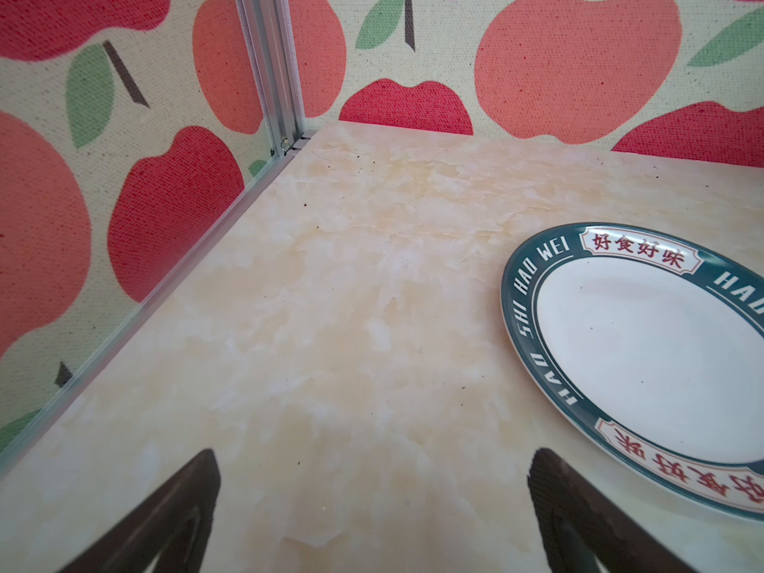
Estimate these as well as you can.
[request] does the plate at x=683, y=361 fall within 40 centimetres of gripper tips
A) No
B) Yes
[reply] B
